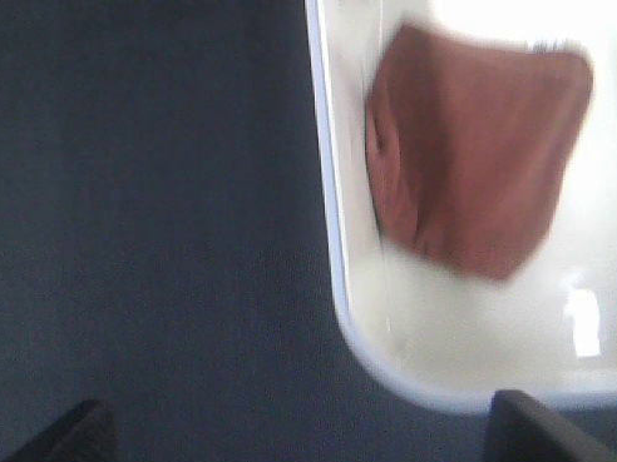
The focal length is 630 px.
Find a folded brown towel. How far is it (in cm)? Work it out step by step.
Location: (474, 165)
Edges: (427, 259), (494, 45)
Size in the image = √((494 - 427)² + (259 - 45)²) = 224 px
Actual size ≈ 16.9 cm
Distance from the camera = focal length · actual size / size in the image = 630 · 16.9 / 224 = 47.5 cm
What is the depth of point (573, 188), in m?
0.438
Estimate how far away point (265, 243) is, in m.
0.467
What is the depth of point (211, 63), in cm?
50.4
